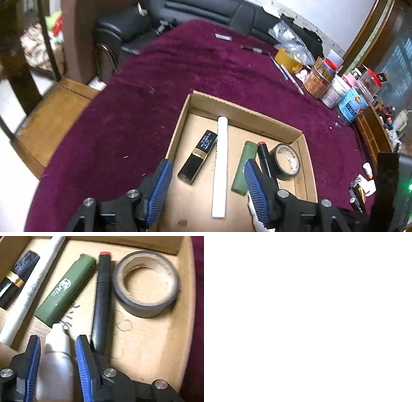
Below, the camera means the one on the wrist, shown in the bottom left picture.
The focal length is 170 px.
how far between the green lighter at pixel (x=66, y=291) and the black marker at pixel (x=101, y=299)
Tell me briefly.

Somewhere around 3.4 cm.

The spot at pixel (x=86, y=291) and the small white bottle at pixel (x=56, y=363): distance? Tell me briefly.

About 7.5 cm, straight-line.

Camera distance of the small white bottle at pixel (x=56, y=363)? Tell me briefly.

11.8 cm or so.

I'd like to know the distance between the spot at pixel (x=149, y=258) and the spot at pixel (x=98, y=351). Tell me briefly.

Approximately 9.3 cm.

